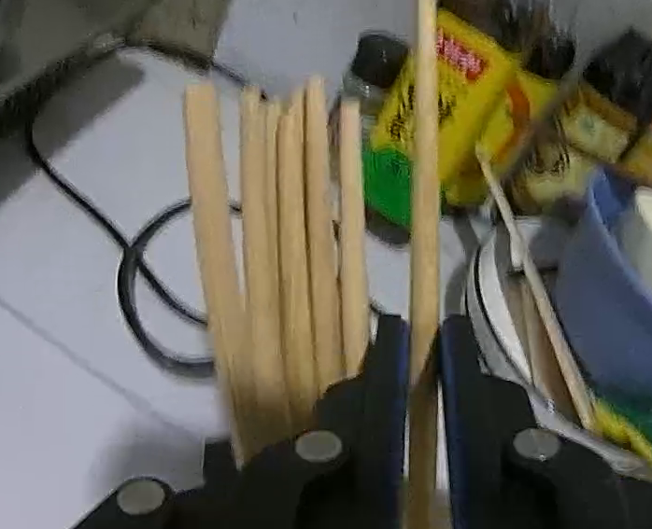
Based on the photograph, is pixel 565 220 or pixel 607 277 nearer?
pixel 607 277

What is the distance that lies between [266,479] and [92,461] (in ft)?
0.59

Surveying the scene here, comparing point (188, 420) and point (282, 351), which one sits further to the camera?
point (188, 420)

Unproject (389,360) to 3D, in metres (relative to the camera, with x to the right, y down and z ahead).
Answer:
(0.012, 0.019, 0.110)

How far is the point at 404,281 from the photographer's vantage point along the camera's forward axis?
36.7cm

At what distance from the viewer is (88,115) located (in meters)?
0.37

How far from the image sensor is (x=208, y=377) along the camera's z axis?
273 millimetres

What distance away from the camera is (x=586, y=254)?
0.28m

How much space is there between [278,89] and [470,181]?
185 millimetres

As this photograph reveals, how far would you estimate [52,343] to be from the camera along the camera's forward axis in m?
0.25

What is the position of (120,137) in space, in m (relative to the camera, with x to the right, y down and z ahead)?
(-0.142, -0.081, 0.367)

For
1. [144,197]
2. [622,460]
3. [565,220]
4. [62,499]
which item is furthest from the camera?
[565,220]

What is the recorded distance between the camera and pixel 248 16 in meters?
0.43

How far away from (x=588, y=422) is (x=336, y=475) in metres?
0.22

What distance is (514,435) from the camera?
84mm

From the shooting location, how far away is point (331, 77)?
450mm

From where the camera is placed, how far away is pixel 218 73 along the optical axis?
458mm

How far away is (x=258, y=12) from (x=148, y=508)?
0.42 metres

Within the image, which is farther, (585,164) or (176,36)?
(176,36)

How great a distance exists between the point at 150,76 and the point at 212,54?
6.1 cm

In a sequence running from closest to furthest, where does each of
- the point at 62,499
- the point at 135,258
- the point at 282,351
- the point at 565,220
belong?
the point at 282,351 < the point at 62,499 < the point at 135,258 < the point at 565,220

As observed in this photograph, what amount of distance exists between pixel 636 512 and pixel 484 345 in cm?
21.6

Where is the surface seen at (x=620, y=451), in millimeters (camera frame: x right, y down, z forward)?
(141, 98, 249)
